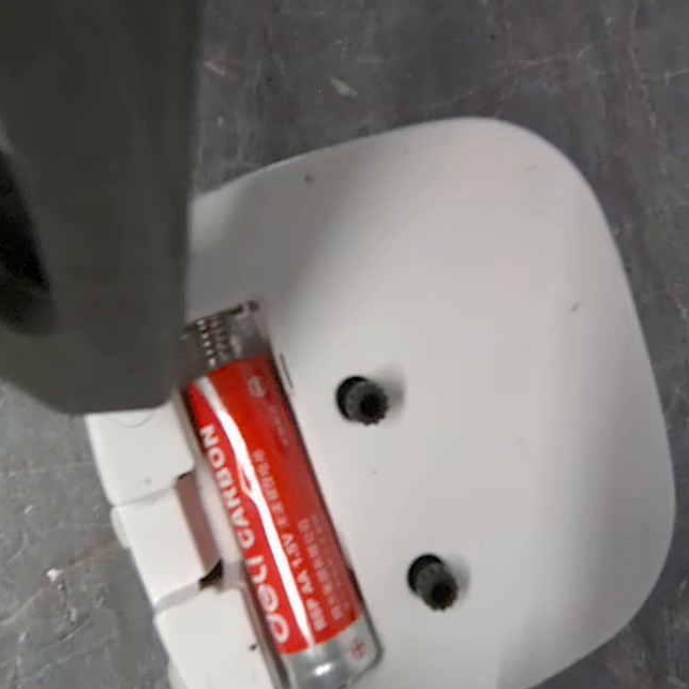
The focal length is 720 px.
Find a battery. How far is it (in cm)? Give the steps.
Position in the image: (296, 570)
Endpoints: (226, 520), (317, 486)
Apparent size = √((317 - 226)² + (520 - 486)²) = 97 px
Real size ≈ 1.6 cm
Distance = focal length · real size / apparent size = 720 · 1.6 / 97 = 11.9 cm
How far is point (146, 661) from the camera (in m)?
0.143
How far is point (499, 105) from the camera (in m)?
0.152
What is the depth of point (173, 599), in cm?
11.9
